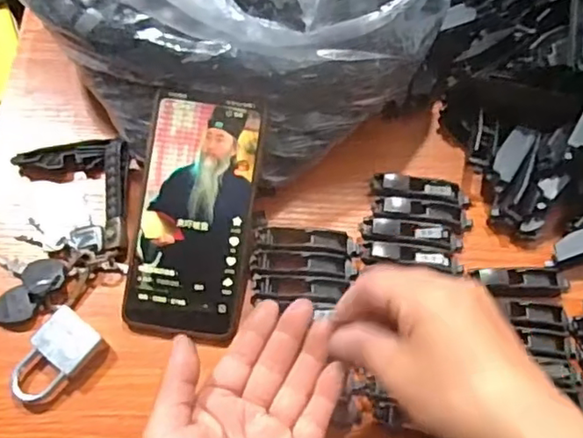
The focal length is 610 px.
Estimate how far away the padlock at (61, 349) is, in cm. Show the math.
Opposite edges: (84, 320), (16, 399)
True span across the view ≈ 6.9 cm
Span in the image = sqrt((84 - 16)^2 + (399 - 320)^2) = 104 px
Depth = focal length * true span / span in the image = 610 * 6.9 / 104 = 40.5 cm
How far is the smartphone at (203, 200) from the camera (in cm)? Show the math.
Opposite edges: (213, 94), (176, 332)
True span across the view ≈ 16.6 cm
Span in the image = sqrt((213 - 176)^2 + (332 - 94)^2) = 241 px
Depth = focal length * true span / span in the image = 610 * 16.6 / 241 = 42.0 cm
